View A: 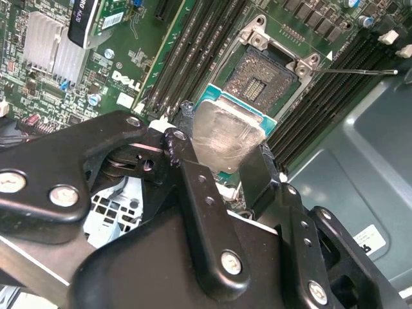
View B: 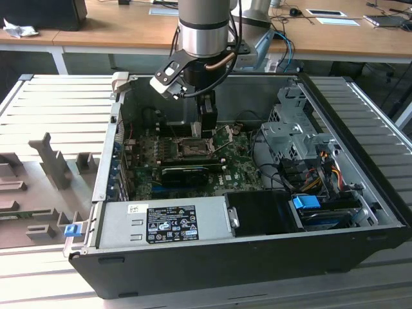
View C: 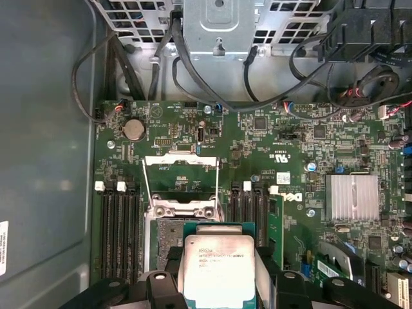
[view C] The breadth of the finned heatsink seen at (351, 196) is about 4.7 centimetres.
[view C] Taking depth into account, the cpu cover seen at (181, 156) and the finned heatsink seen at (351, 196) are 16.2 centimetres apart.
